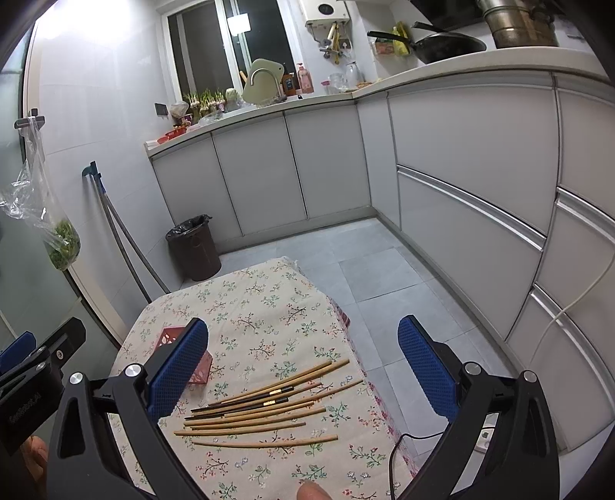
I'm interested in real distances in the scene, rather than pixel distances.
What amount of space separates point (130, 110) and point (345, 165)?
51.25 inches

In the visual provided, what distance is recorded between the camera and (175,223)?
51.63 inches

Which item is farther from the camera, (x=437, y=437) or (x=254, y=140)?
(x=254, y=140)

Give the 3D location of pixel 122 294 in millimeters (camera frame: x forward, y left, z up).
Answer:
(730, 718, -161)

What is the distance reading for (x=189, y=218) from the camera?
1311 millimetres

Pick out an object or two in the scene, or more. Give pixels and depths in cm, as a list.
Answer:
- chopsticks [266, 407]: 32.8 cm

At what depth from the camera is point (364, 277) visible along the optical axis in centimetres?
98.9

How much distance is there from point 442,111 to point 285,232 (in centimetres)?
110.5

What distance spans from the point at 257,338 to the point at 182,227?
104.5 cm

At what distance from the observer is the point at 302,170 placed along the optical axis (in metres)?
1.264

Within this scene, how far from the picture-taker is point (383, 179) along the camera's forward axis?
1.106 meters

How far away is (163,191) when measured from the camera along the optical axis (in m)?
1.203

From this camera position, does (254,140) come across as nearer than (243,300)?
No

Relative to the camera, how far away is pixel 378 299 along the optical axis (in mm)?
860

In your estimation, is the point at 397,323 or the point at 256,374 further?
the point at 397,323

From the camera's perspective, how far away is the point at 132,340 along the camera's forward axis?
0.515 m

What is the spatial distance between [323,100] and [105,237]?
122.0 cm

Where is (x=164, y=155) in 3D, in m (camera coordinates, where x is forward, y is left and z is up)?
(1.101, 0.794, 0.568)
